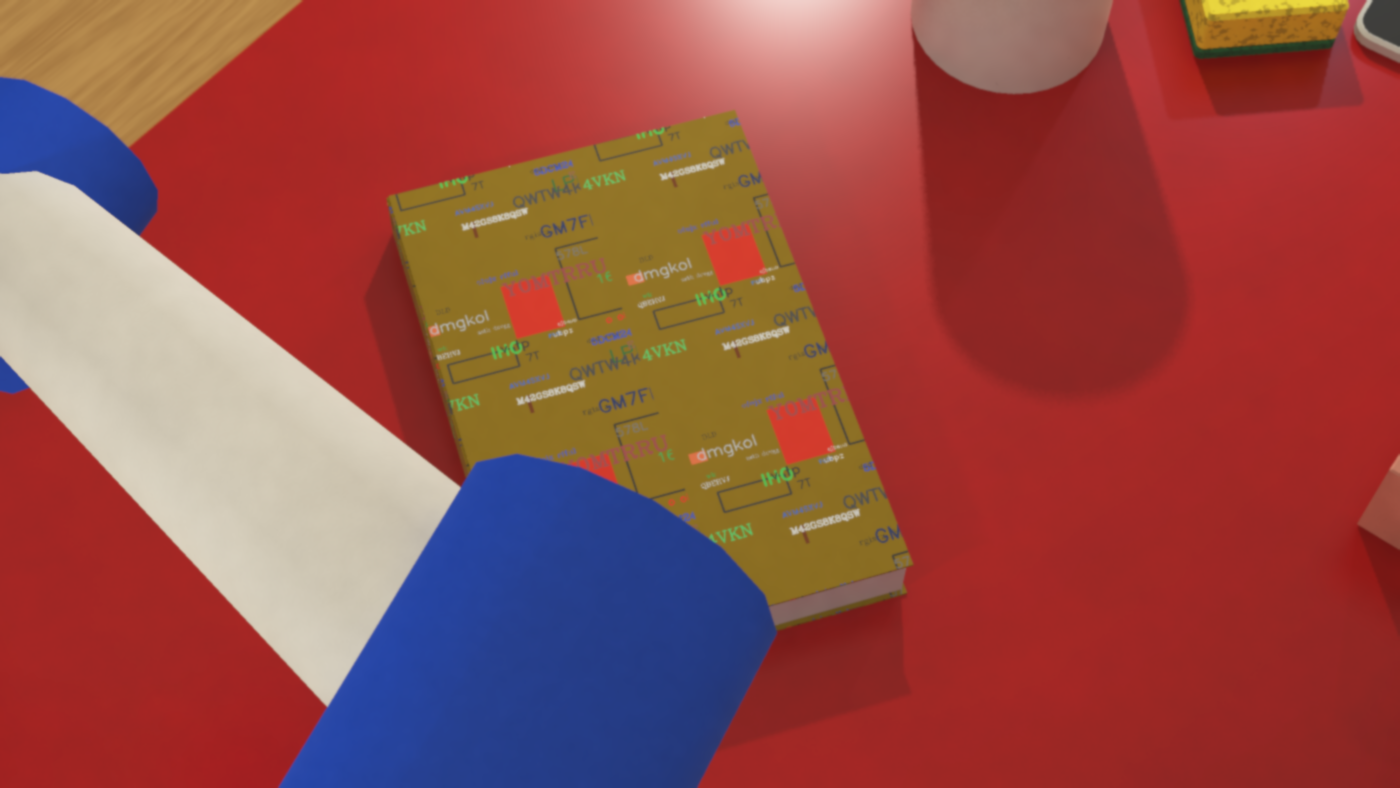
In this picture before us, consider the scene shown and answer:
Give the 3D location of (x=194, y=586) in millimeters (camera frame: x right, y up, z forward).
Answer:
(-189, -72, 877)

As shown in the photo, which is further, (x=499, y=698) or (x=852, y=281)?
(x=852, y=281)

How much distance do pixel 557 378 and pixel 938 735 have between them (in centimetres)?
19.5

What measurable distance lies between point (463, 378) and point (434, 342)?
0.065 feet

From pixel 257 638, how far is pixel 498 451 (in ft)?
0.368

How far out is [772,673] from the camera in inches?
34.00

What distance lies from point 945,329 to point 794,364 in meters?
0.074

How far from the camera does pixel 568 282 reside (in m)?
0.913

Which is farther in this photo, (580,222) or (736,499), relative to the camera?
(580,222)

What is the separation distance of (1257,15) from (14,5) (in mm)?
1371

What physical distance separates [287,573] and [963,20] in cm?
59.2

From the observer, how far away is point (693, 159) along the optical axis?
0.942m

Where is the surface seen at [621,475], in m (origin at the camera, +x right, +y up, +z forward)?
(-0.029, -0.030, 0.873)

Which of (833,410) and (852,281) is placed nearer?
(833,410)

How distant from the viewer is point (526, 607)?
377 mm

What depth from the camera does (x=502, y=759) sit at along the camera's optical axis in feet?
1.196

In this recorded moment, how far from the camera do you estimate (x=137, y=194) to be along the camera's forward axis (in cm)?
67.1

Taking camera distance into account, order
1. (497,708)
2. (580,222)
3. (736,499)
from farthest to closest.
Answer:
(580,222) → (736,499) → (497,708)

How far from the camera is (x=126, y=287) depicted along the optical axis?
1.804ft

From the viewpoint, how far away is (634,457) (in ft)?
2.876

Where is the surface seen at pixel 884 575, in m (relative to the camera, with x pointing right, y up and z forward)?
(0.068, -0.067, 0.863)

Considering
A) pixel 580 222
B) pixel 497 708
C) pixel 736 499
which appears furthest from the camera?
pixel 580 222

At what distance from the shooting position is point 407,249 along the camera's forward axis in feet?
3.016
